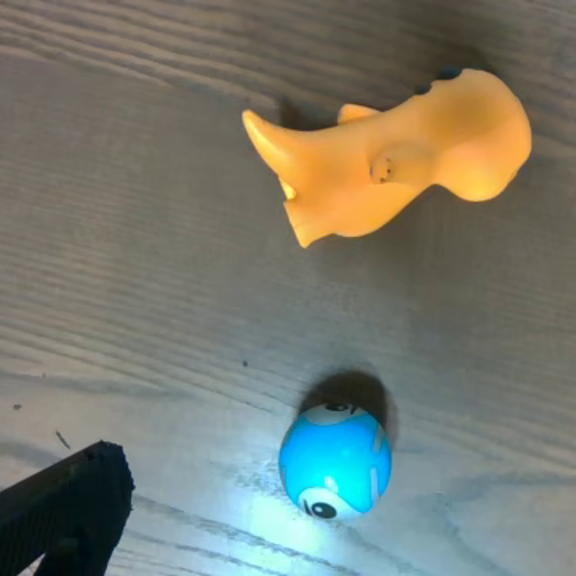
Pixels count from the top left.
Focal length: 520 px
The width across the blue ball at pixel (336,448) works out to 6 cm.
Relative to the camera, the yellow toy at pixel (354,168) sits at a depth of 25 cm.
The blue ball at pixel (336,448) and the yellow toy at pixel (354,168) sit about 14 cm from each other.
